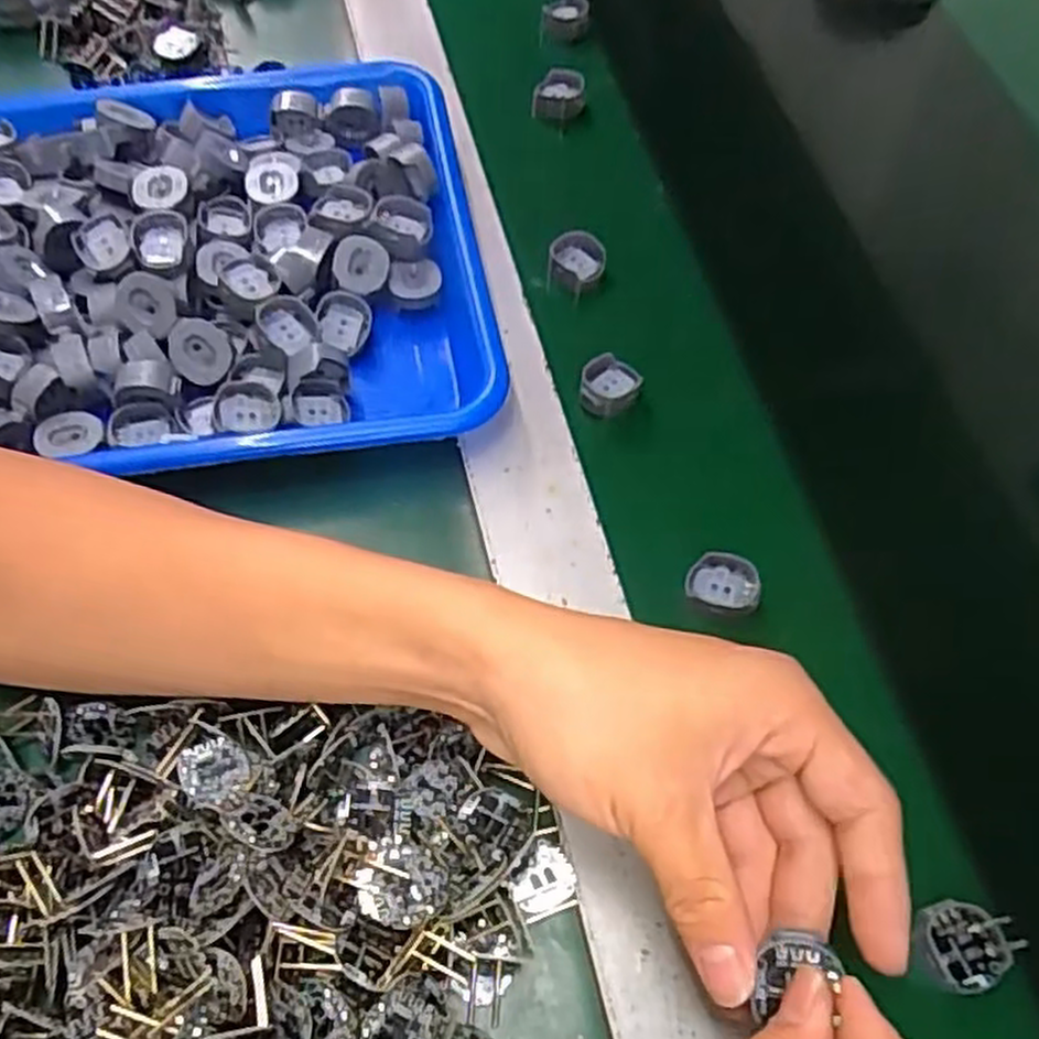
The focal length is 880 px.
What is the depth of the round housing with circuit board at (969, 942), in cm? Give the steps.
Opposite edges: (912, 946), (1027, 946)
Actual size ≈ 4.0 cm
Size in pixels = 1027 - 912 = 115 px
Distance from the camera = focal length × actual size / size in pixels = 880 × 4.0 / 115 = 30.6 cm
